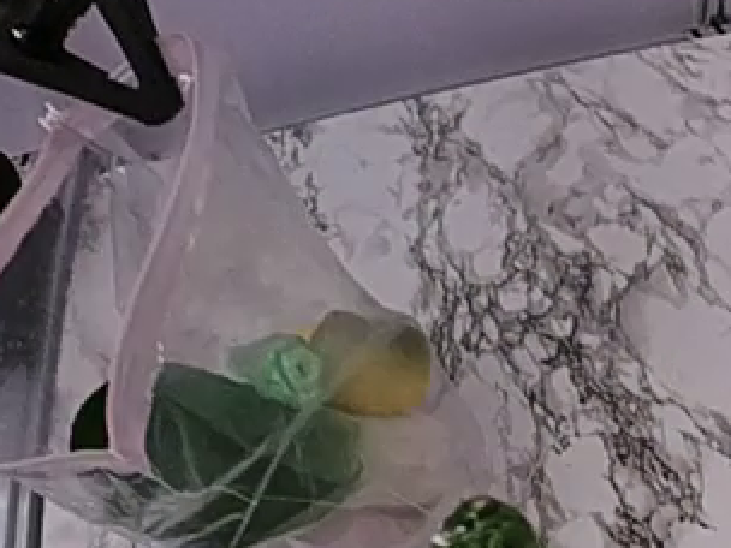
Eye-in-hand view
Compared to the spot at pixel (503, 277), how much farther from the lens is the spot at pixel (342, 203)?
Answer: 9.7 centimetres
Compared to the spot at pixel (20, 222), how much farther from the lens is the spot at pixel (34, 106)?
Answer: 55.1 centimetres
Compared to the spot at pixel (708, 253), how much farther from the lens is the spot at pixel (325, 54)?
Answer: 26.1 centimetres
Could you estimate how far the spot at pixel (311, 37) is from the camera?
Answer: 84.4 centimetres
